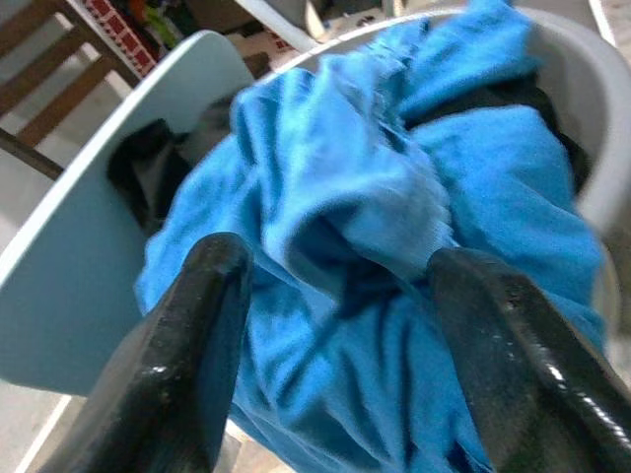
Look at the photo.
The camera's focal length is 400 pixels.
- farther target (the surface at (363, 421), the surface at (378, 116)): the surface at (378, 116)
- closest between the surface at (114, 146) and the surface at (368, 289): the surface at (368, 289)
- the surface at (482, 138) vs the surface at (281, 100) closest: the surface at (482, 138)
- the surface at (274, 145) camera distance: 0.171 m
